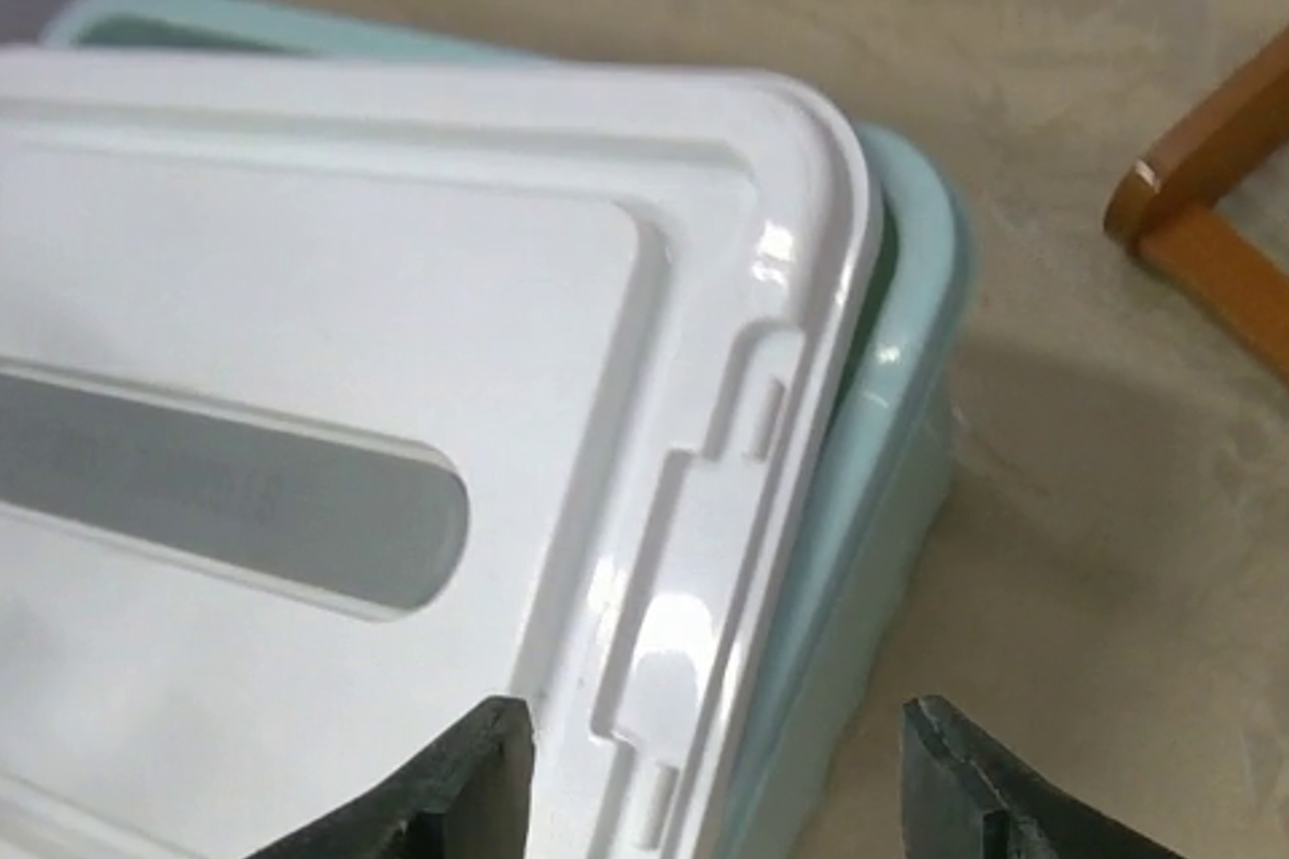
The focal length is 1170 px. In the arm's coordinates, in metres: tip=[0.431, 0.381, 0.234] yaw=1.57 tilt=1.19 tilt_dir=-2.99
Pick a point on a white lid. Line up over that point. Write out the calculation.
White lid: at (374, 331)
Where the gripper would land: (978, 826)
Offset right in the image ≈ -0.096 m
Offset up in the image ≈ 0.097 m
Image right, in the arm's axes = (cos(yaw), sin(yaw)) = (cos(1.57), sin(1.57)) = (0.001, 1.000)
Image up, in the arm's axes = (-sin(yaw), cos(yaw)) = (-1.000, 0.001)
Move = offset right × image right + offset up × image up = -0.096 × (0.001, 1.000) + 0.097 × (-1.000, 0.001) = (-0.097, -0.096) m
Target = tip + move = (0.431, 0.381) + (-0.097, -0.096) = (0.334, 0.285) m
Distance to move = √((-0.097)² + (-0.096)²) = 0.136 m
Lined up before moving (within 0.02 m)? 0.136 ≥ 0.02, so no
